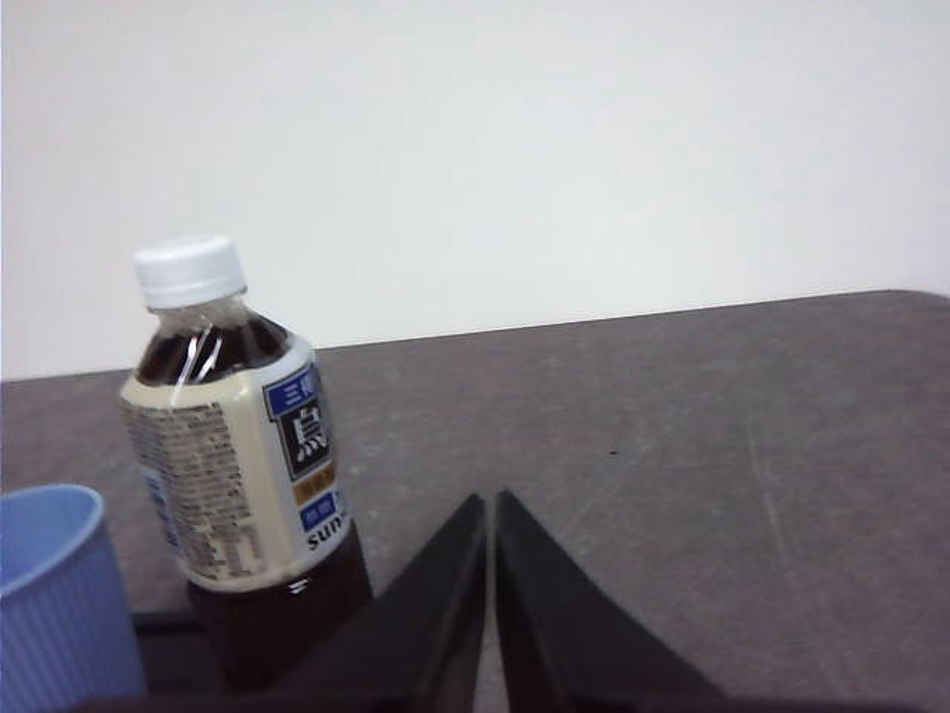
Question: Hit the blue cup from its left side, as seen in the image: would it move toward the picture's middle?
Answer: yes

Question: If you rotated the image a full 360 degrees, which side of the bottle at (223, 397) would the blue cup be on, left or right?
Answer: left

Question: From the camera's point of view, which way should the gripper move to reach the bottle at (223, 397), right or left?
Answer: left

